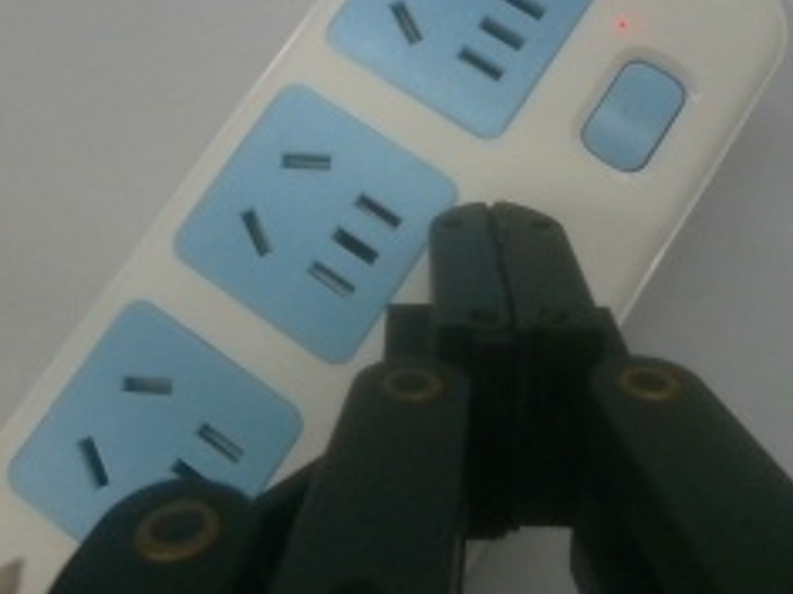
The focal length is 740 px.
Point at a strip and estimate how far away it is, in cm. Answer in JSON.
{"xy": [268, 231], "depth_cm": 11.5}
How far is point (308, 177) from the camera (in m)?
0.116
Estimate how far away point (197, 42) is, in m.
0.154
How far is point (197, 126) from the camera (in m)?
0.151
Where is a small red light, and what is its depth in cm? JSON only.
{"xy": [622, 25], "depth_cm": 11.9}
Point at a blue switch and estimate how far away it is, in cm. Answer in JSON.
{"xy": [632, 113], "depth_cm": 11.6}
